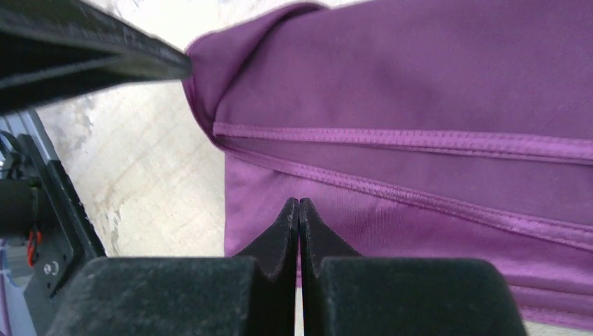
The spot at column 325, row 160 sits 17 centimeters from the camera.
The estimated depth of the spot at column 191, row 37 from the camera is 24 centimeters.
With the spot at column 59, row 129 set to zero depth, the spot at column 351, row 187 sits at -18 centimeters.
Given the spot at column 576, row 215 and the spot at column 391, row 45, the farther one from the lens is the spot at column 391, row 45.
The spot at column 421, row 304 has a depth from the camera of 3 centimeters.
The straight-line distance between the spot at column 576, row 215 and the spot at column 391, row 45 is 11 centimeters.
